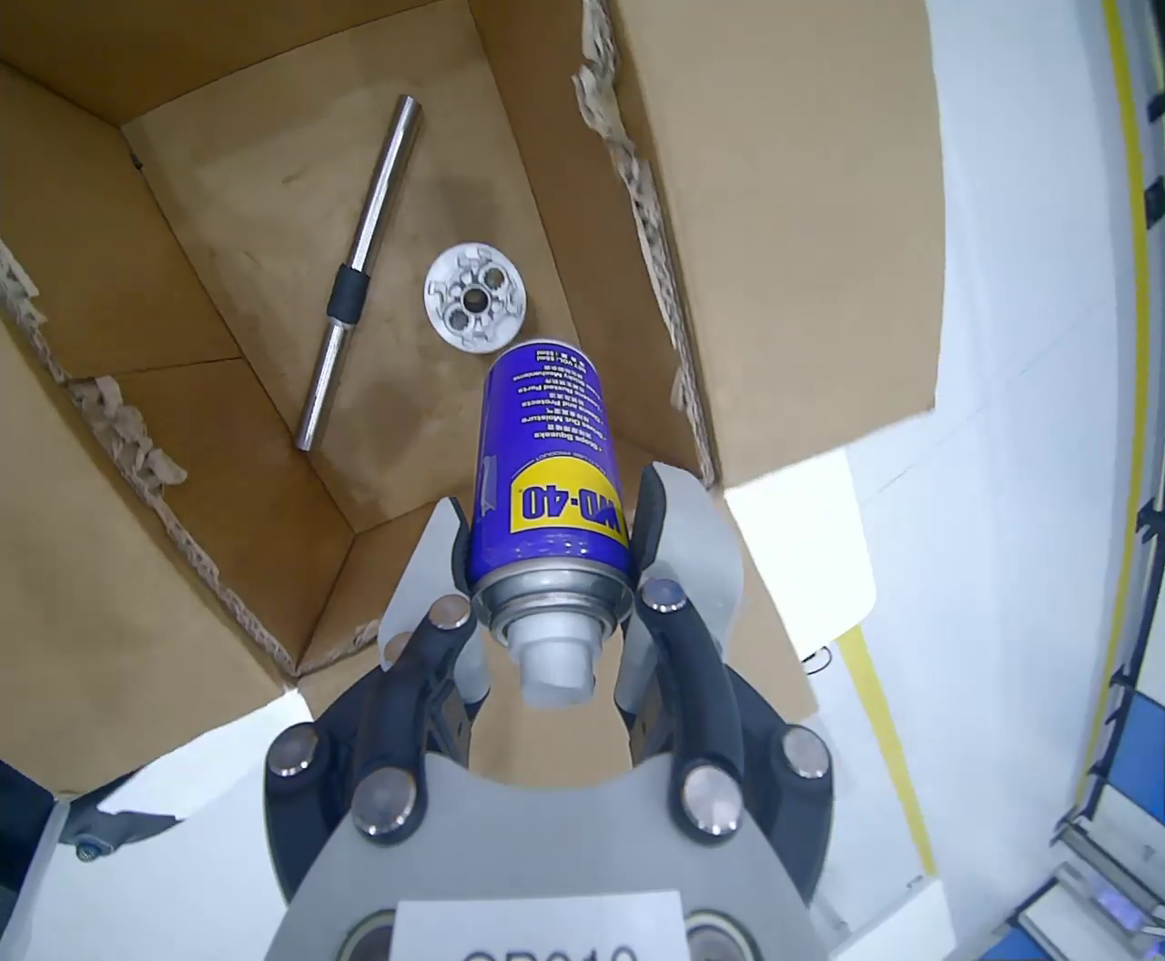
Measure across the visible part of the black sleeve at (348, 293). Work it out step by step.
Real size ≈ 3.5 cm
Endpoints: (340, 322), (356, 269)
Apparent size = √((356 − 340)² + (322 − 269)²) = 55 px
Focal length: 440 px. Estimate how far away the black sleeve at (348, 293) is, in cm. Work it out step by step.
Depth = focal length × real size ÷ apparent size = 440 × 3.5 ÷ 55 = 28.0 cm
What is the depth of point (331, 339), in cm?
28.2
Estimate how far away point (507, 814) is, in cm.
6.0
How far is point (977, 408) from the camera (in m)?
1.283
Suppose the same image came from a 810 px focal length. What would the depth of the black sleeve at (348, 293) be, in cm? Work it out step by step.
Depth = focal length × real size ÷ apparent size = 810 × 3.5 ÷ 55 = 51.5 cm
